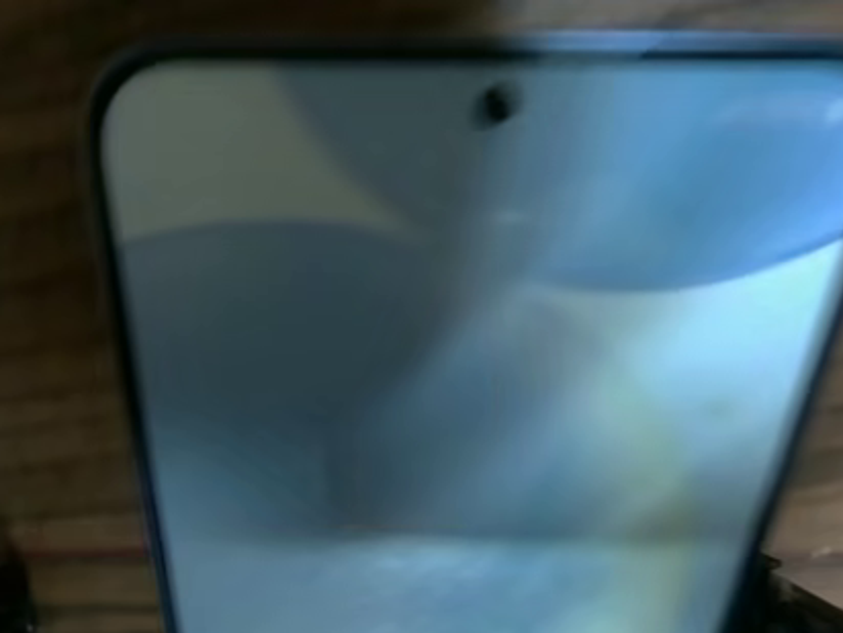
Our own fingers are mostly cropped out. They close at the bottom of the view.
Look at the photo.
Lining the jaws up with the phone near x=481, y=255 requires a translation of 15 mm right and 52 mm up.
The depth of the phone is 72 mm.
